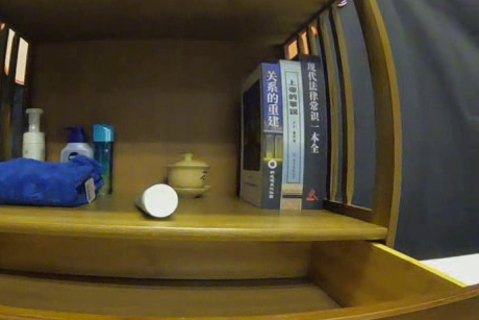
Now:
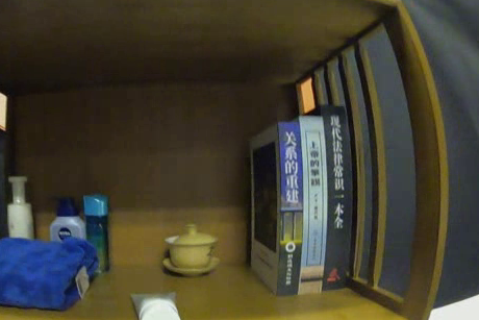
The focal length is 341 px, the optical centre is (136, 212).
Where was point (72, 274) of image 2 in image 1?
[82, 179]
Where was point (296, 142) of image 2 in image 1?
[276, 78]
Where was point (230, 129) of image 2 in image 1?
[224, 79]
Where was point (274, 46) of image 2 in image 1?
[261, 8]
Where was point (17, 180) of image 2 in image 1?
[33, 112]
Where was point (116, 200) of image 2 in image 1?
[121, 132]
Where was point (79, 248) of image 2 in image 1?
[88, 164]
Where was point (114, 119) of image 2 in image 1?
[122, 66]
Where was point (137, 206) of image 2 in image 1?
[140, 139]
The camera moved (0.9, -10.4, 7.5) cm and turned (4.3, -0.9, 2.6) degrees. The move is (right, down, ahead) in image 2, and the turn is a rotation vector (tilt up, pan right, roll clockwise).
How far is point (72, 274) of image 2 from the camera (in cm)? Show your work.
In image 1: (82, 179)
Lens distortion: too large to triangulate
Depth ≈ 41.9 cm
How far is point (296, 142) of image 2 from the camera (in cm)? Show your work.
In image 1: (276, 78)
Lens distortion: too large to triangulate
Depth ≈ 38.1 cm
